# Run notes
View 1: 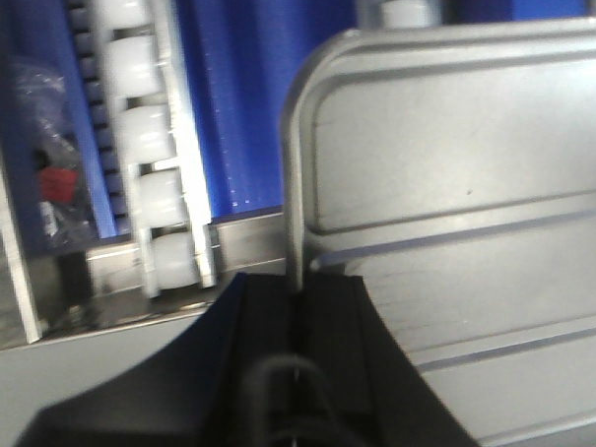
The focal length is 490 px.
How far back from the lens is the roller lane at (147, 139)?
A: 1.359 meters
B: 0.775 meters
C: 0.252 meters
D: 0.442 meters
C: 0.252 meters
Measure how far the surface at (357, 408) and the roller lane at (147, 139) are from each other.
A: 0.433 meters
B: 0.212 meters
B: 0.212 meters
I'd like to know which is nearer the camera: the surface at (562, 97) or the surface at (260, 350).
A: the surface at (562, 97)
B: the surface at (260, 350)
B: the surface at (260, 350)
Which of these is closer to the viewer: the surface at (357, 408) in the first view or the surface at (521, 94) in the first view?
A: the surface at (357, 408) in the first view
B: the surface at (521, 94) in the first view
A: the surface at (357, 408) in the first view
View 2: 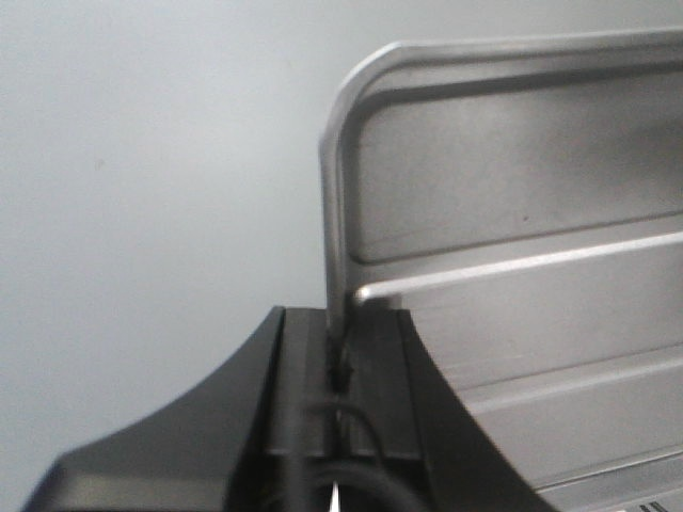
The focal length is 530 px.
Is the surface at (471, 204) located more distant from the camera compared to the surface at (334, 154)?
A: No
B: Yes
B: Yes
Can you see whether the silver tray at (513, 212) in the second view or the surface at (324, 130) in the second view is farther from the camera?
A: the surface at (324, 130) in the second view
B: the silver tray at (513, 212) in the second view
B: the silver tray at (513, 212) in the second view
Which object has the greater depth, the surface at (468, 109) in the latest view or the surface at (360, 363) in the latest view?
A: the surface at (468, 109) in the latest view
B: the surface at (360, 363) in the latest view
A: the surface at (468, 109) in the latest view
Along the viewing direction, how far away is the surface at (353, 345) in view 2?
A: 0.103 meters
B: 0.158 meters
A: 0.103 meters
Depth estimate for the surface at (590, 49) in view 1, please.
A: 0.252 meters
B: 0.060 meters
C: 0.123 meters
C: 0.123 meters
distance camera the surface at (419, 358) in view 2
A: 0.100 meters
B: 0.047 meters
A: 0.100 meters
